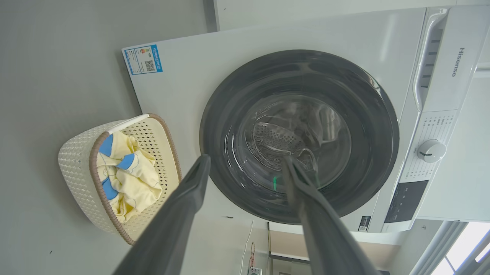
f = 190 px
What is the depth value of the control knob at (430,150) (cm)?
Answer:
It's about 44.0 centimeters away.
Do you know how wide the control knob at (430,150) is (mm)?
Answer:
Roughly 59 millimeters.
